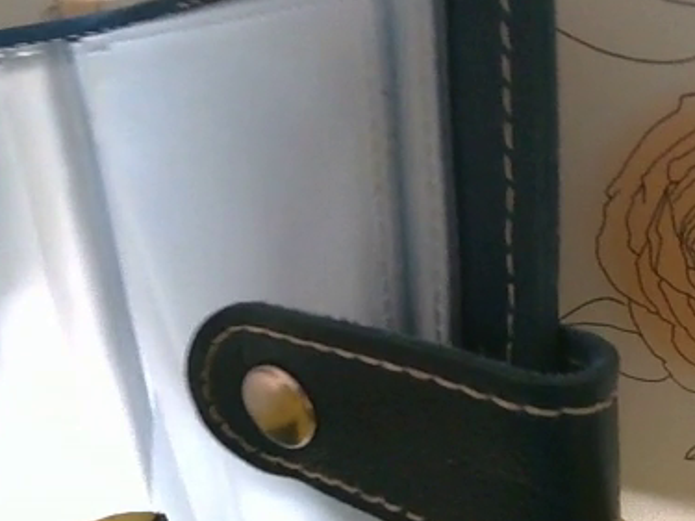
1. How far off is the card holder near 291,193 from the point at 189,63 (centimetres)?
My estimate is 2.4cm.
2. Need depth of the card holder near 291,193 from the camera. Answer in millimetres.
99mm from the camera.
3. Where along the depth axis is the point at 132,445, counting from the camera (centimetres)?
It's roughly 13.6cm from the lens.
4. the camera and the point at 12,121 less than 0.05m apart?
Nope.
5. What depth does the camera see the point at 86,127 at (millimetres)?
Its depth is about 116mm.
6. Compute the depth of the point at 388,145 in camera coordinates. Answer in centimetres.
Somewhere near 8.8cm.
